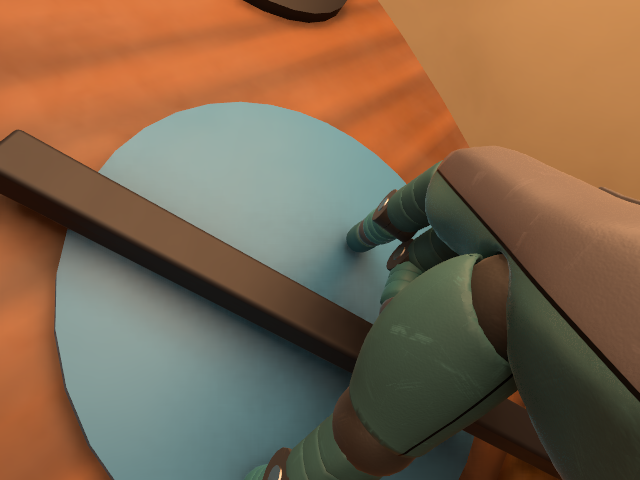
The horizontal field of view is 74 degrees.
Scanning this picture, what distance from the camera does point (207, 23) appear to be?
9.19 inches

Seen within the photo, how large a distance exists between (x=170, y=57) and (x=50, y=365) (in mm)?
151

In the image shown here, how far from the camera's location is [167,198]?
16.6cm

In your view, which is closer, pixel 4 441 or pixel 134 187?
pixel 4 441

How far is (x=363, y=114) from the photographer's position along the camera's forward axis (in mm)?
279

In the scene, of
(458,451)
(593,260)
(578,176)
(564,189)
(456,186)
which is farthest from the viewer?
(578,176)

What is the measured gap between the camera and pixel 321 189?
0.707 feet

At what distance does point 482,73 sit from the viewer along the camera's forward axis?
1168 millimetres

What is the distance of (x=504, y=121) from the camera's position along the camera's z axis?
119.8 cm

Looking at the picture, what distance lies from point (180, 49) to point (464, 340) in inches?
8.04

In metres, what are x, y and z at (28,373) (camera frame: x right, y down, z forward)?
(-0.088, 0.040, 0.127)

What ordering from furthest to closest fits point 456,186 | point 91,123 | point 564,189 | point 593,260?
point 91,123 → point 456,186 → point 564,189 → point 593,260

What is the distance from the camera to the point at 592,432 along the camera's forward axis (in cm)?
5.5

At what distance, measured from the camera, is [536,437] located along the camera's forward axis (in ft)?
0.60

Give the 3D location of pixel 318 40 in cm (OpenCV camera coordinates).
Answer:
(-0.1, -13.6, 28.6)

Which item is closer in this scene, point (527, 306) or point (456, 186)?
point (527, 306)

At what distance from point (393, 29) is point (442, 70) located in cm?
97.1

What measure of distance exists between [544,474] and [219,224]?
18.7cm

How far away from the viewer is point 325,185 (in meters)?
0.22

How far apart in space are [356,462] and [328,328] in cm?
6.2

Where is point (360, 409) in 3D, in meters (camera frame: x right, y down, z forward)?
(0.009, 0.038, 0.095)

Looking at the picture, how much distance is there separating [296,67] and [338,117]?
40 mm

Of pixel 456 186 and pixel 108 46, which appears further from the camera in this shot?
pixel 108 46
